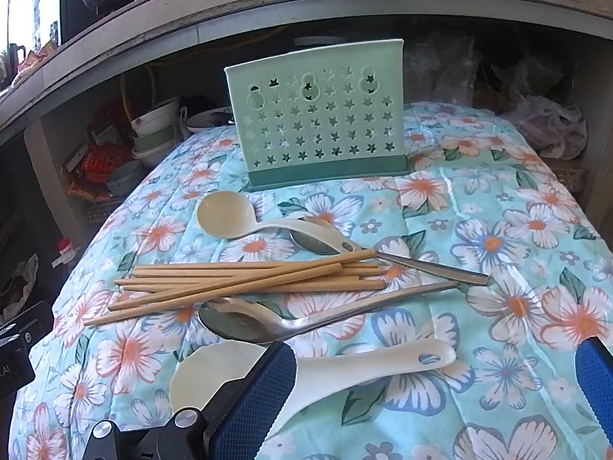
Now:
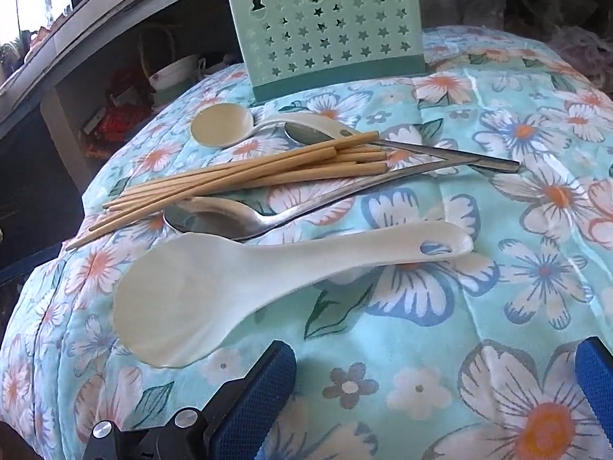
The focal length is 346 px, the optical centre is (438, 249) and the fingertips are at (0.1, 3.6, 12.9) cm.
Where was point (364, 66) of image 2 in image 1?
[352, 163]
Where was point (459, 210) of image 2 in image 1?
[444, 326]
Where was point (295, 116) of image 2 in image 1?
[299, 222]
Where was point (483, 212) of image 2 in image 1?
[462, 327]
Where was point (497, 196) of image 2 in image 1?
[472, 313]
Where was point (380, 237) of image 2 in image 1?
[390, 353]
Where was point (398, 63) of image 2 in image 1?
[382, 162]
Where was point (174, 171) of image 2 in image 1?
[183, 256]
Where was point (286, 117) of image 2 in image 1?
[290, 222]
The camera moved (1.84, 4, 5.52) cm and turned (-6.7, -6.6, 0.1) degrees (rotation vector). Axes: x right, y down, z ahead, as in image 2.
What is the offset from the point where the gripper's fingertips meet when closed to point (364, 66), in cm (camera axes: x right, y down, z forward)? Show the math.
In image 1: (352, 163)
Lens distortion: too large to triangulate
Depth: about 28.3 cm
Right of the camera: about -6.9 cm
Down from the camera: about -17.0 cm
From the fingertips = (right, down, depth) - fingertips = (-6.9, -17.0, 28.3) - (0.1, 3.6, 12.9) = (-7.0, -20.6, 15.4) cm
If I closed now, would that point be between the fingertips? no
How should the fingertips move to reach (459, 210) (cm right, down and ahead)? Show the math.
In image 1: (444, 326)
Lens distortion: small
Without the rotation = (444, 326) rotated by (6.7, 6.6, -0.1) degrees = (484, 285)
Disparity in y = 285 - 210 = 75 px
Pixels from centre = 285 - 249 = 36 px
Depth = (focal length * move down - pixels from centre * move ahead) / disparity = (346 * 4 - 36 * 5.52) / 75 = (1384 - 198.72) / 75 = 1185.28 / 75 = 15.8 cm
Right of the camera = (x - centre x) * depth / focal length = (459 - 438) * 15.8 / 346 = 1.0 cm
Down from the camera = (y - centre y) * depth / focal length = (210 - 249) * 15.8 / 346 = -1.8 cm
From the fingertips = (right, down, depth) - fingertips = (1.0, -1.8, 15.8) - (0.1, 3.6, 12.9) = (0.9, -5.4, 2.9) cm
If I closed now, would that point be between the fingertips? no
